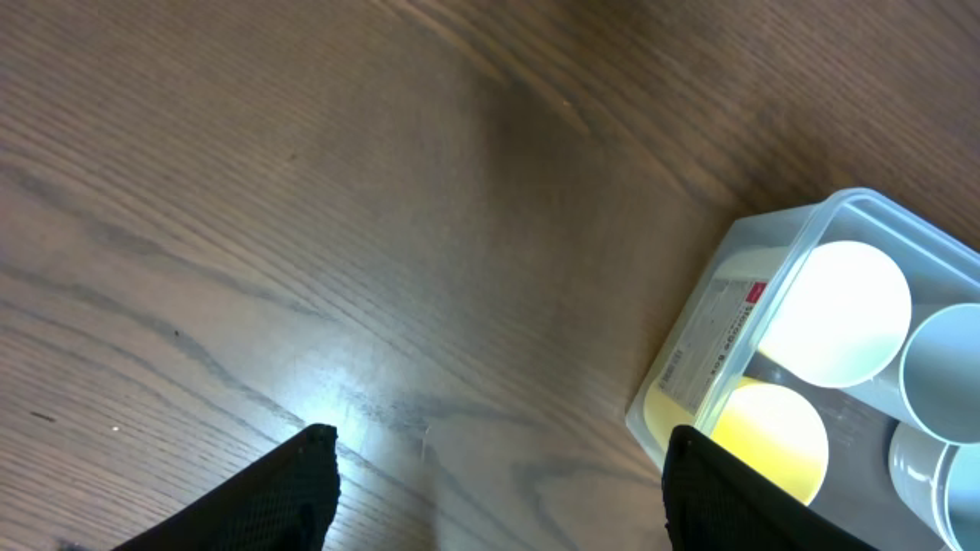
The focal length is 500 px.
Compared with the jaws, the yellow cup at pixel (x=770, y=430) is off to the right.
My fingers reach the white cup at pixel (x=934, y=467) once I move 10.9in to the right, 6.7in down and 6.1in forward.
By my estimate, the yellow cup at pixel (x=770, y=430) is 10.1in from the camera.
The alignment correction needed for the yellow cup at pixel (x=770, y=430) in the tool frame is 5.7in to the right and 4.4in down.
